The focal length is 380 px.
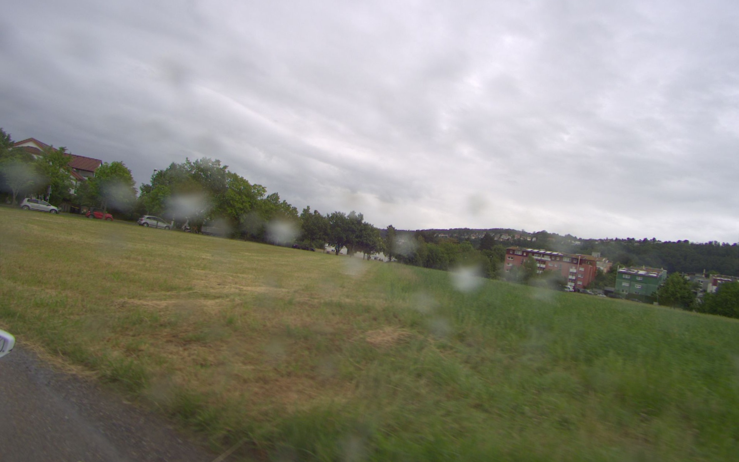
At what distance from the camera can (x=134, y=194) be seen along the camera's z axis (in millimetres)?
60782

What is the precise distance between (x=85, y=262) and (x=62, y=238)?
807 centimetres

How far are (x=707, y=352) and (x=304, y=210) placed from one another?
7622cm

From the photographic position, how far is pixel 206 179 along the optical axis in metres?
53.1

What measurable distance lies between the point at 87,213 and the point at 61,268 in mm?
48917

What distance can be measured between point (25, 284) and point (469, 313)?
25.0 ft

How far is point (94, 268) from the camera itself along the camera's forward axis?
8401 millimetres

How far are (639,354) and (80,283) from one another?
30.2ft

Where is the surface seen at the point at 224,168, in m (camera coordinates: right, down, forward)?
(-21.50, -10.33, 55.74)

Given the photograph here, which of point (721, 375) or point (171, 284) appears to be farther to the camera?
point (171, 284)

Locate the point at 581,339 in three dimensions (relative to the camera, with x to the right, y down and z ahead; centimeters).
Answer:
(341, 154, 618)

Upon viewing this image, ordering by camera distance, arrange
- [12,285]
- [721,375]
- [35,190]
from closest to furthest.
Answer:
[721,375] → [12,285] → [35,190]

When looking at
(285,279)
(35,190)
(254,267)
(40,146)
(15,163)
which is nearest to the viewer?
(285,279)

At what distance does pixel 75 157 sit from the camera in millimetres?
67556

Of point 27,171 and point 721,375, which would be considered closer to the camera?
point 721,375

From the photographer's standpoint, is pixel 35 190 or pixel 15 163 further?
pixel 35 190

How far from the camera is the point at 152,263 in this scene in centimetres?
1071

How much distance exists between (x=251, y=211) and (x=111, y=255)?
46.6 metres

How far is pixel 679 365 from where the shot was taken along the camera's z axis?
17.1 feet

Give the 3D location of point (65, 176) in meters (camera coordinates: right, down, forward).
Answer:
(-43.66, -8.95, 54.21)

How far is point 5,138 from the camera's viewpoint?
51331mm

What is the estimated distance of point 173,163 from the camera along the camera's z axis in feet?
216

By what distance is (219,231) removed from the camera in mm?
58408
